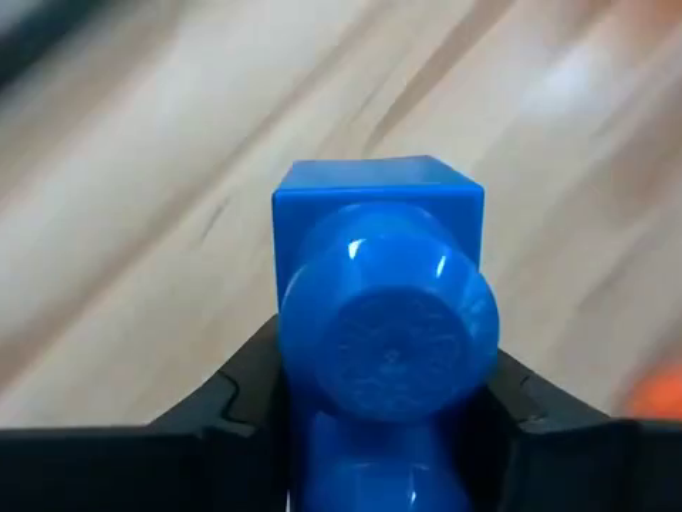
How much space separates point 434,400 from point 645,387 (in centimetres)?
23.8

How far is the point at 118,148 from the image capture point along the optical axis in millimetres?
212

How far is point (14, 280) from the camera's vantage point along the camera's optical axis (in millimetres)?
197

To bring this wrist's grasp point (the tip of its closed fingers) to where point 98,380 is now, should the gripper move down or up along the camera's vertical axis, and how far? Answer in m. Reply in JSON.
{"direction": "down", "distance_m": 0.035}

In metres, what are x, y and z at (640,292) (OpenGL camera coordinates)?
(0.159, -0.019, -0.252)

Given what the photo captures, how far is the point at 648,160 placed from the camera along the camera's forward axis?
26.3 cm

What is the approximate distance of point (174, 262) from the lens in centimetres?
21.0

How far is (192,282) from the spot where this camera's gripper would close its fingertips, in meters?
0.125

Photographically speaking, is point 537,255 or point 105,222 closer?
point 105,222

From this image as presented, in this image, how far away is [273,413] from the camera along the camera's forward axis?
70 millimetres

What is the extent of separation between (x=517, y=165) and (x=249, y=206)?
0.467ft

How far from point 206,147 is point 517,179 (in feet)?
0.527

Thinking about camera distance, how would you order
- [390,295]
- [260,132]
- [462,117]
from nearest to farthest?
[390,295] < [260,132] < [462,117]

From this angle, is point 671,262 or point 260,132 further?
point 671,262

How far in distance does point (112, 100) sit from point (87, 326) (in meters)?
0.107

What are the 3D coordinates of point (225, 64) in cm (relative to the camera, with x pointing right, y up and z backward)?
(-5.8, 9.5, -22.6)

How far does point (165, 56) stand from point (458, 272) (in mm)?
213

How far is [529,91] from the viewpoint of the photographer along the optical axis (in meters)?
0.255

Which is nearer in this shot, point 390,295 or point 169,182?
point 390,295

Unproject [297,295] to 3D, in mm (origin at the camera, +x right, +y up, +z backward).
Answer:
(-6, -6, -65)

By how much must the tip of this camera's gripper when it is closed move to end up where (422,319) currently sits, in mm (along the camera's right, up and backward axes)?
(6, 12, 48)

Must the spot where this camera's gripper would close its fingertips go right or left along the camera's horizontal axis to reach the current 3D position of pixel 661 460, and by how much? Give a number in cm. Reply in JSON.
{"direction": "right", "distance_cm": 2.3}

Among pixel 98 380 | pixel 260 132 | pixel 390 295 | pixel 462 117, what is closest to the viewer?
pixel 390 295

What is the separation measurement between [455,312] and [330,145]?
0.596 feet

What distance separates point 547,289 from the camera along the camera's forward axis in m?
0.242

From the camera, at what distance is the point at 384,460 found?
0.219 ft

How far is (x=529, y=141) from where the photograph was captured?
25.1 centimetres
